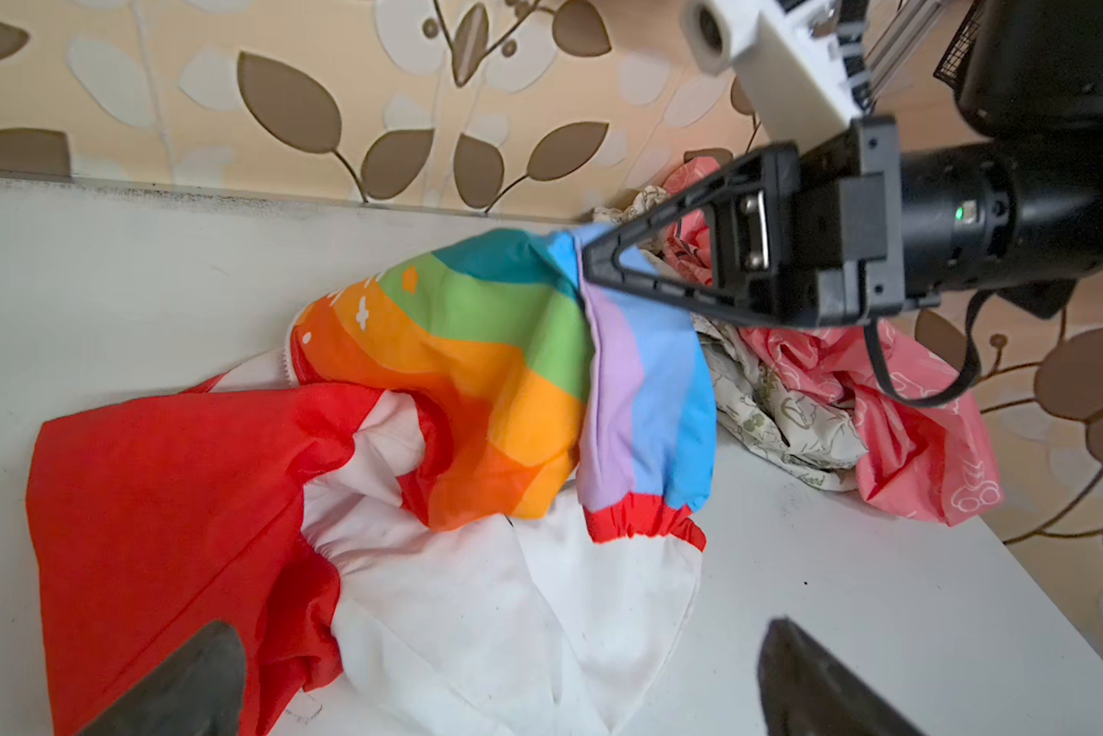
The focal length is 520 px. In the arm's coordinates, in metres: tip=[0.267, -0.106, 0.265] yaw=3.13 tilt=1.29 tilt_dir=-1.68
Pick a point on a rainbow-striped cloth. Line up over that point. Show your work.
Rainbow-striped cloth: at (554, 376)
Spot straight below the gripper: below the image
Gap right in the image ~ 0.046 m
Gap up in the image ~ 0.129 m
Image right, in the arm's axes = (cos(yaw), sin(yaw)) = (cos(3.13), sin(3.13)) = (-1.000, 0.012)
Image up, in the arm's axes = (-sin(yaw), cos(yaw)) = (-0.012, -1.000)
Move = gap right * image right + gap up * image up = 0.046 * (-1.000, 0.012) + 0.129 * (-0.012, -1.000) = (-0.048, -0.128) m
Goal = tip + move = (0.267, -0.106) + (-0.048, -0.128) = (0.219, -0.234) m
Distance to move = sqrt((-0.048)**2 + (-0.128)**2) = 0.137 m
Lined up to begin with (within 0.02 m)? 0.137 >= 0.02, so no
